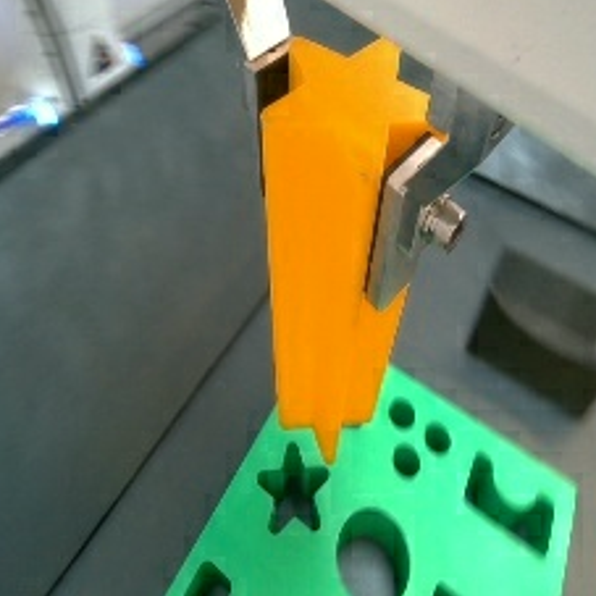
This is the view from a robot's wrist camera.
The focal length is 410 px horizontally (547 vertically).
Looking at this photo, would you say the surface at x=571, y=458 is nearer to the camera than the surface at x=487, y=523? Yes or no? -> no
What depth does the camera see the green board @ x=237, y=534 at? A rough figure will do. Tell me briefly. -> Around 30 cm.
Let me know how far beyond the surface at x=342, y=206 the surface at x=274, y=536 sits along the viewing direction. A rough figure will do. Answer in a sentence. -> Depth difference is 16 cm.
